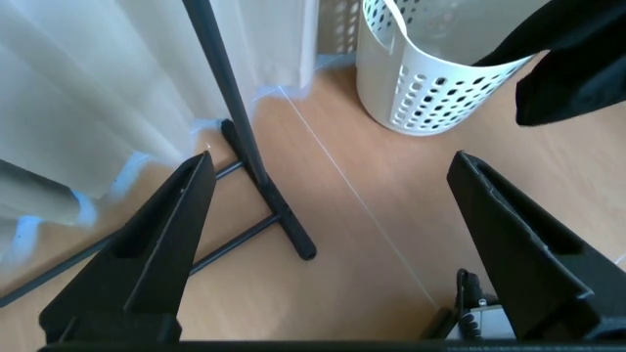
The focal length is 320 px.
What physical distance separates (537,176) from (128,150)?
1.00m

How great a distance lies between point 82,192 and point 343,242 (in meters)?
0.58

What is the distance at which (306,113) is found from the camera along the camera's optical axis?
34.12 inches

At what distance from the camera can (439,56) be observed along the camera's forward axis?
924 millimetres

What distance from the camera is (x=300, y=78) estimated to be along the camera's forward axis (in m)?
0.82

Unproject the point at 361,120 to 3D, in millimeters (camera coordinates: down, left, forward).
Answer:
(-143, -138, 860)

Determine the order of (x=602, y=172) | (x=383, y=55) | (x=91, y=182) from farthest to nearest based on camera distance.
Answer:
(x=602, y=172) → (x=91, y=182) → (x=383, y=55)

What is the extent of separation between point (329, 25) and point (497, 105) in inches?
20.06

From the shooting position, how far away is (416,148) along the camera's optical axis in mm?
833

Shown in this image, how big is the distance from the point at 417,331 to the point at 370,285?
13.5cm

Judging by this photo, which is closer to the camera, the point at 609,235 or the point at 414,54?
the point at 414,54

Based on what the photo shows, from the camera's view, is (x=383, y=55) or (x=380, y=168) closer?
(x=383, y=55)

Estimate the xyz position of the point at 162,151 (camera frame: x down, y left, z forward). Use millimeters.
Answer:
(-53, 331, 725)

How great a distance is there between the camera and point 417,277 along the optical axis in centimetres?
72.0

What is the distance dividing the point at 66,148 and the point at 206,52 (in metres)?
0.44

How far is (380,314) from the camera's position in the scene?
0.69 meters

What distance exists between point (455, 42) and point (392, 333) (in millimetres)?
761

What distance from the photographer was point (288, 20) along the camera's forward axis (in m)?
0.65

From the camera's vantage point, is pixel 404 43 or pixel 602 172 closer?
pixel 404 43

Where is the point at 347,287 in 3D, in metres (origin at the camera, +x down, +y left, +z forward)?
(0.252, -0.084, 0.711)

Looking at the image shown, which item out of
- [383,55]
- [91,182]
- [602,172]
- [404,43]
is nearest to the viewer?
[404,43]

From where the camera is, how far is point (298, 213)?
768mm

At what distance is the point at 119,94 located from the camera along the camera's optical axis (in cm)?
52.6
